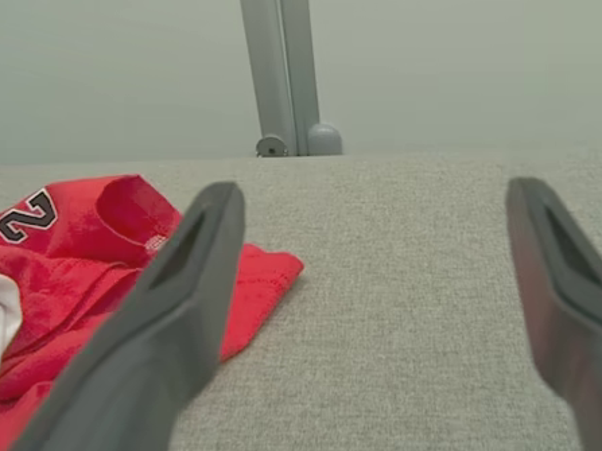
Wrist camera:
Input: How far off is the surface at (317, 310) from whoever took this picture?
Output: 12.4 inches
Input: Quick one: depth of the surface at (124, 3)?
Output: 27.7 inches
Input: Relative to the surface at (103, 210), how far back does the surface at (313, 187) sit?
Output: 3.4 inches
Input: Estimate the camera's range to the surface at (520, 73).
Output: 27.4 inches
